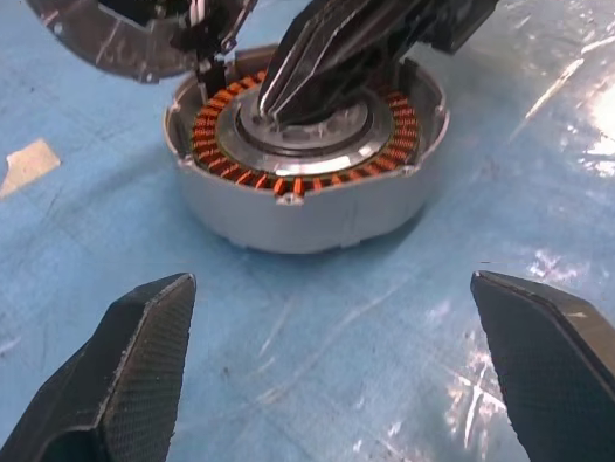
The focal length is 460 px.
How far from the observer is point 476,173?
18.7 centimetres

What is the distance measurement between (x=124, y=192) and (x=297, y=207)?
8.9 centimetres

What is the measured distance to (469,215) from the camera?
0.563ft

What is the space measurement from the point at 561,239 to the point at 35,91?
9.98 inches

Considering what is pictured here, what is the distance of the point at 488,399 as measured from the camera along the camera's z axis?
0.125m

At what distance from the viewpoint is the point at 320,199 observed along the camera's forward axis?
126 mm

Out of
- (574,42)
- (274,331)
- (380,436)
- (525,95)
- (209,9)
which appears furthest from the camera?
(574,42)

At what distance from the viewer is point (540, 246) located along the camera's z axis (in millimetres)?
162

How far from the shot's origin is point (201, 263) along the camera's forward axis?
0.157 meters

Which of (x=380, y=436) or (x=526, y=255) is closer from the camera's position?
(x=380, y=436)

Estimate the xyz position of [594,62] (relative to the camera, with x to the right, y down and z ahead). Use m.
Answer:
(0.145, -0.085, 0.242)

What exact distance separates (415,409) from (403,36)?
115 millimetres

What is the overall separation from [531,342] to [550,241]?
3.71 inches

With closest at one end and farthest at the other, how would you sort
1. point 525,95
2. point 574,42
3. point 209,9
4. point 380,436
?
point 380,436 < point 209,9 < point 525,95 < point 574,42

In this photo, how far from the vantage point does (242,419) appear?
0.123 meters

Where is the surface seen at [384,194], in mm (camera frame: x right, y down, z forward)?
(22, -10, 133)

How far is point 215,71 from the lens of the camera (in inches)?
6.94

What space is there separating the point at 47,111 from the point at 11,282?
4.09 inches

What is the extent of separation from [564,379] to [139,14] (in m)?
0.152

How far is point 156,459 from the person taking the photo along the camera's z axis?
0.075 m

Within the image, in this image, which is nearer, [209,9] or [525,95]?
[209,9]

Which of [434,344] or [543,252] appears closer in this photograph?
[434,344]

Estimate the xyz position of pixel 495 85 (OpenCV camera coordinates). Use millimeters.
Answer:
(91, -70, 229)
